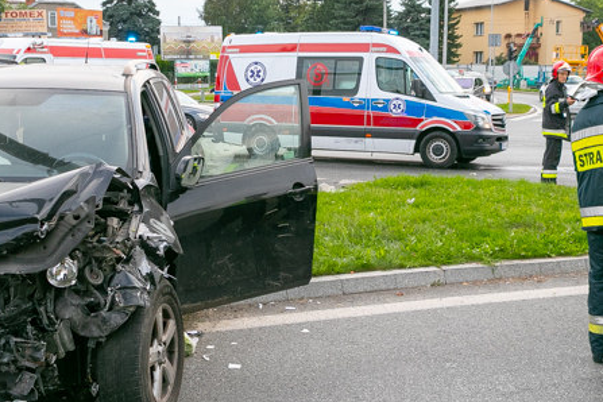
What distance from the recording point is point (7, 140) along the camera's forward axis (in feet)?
13.9

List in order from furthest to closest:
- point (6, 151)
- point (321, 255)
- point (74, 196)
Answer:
point (321, 255), point (6, 151), point (74, 196)

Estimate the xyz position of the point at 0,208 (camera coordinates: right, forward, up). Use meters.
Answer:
(-1.11, 3.02, -0.03)

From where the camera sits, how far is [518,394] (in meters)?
4.53

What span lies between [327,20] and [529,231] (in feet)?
203

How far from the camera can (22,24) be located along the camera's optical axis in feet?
255

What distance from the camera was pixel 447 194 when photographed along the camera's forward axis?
10.2 metres

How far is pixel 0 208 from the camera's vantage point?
302 cm

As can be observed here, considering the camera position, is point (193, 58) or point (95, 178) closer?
point (95, 178)

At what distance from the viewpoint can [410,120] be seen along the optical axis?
48.7 feet

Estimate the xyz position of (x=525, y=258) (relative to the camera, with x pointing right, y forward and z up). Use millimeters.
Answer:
(1966, 7454, -504)

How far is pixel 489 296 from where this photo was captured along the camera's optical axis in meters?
6.59

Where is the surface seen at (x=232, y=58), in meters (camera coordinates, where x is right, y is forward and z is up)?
(-1.33, 16.11, 2.75)

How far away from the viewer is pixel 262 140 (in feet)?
16.7

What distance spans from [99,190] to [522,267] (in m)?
4.82

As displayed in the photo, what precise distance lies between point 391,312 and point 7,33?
76.3 m

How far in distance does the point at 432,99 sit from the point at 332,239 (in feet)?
25.0

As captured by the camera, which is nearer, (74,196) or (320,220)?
(74,196)

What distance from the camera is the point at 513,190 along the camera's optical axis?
419 inches

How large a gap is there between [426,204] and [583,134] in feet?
15.3

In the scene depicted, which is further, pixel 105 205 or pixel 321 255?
pixel 321 255

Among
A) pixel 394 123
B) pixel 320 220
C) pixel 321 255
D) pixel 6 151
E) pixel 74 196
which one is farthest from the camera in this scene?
pixel 394 123

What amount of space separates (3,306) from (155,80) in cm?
269
